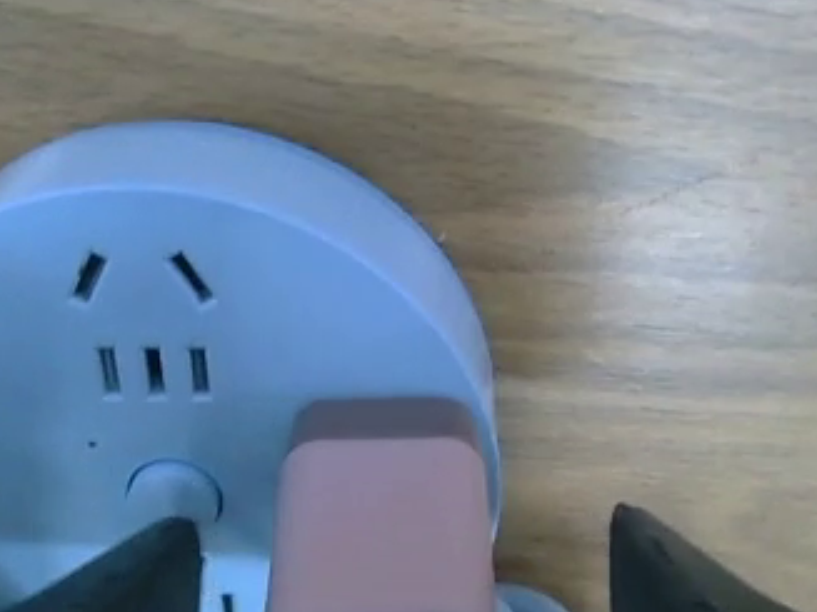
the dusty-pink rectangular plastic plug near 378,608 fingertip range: 47mm
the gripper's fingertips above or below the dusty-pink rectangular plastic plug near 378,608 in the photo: above
